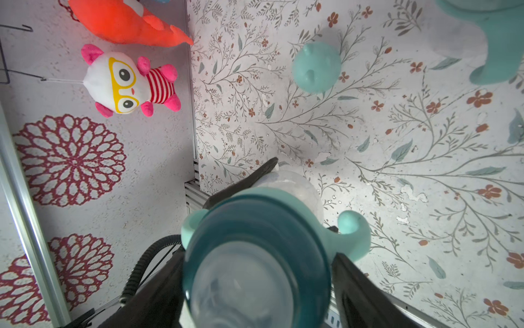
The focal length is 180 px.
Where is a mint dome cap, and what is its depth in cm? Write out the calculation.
Location: (316, 66)
Opposite edges: (294, 57), (338, 77)
Apparent span = √((338 - 294)² + (77 - 57)²) = 48 px
Real span ≈ 7.0 cm
Distance from the camera = focal length · real span / apparent span = 180 · 7.0 / 48 = 26.2 cm
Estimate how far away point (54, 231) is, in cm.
43.8
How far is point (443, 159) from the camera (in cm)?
22.2
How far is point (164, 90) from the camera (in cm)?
47.4
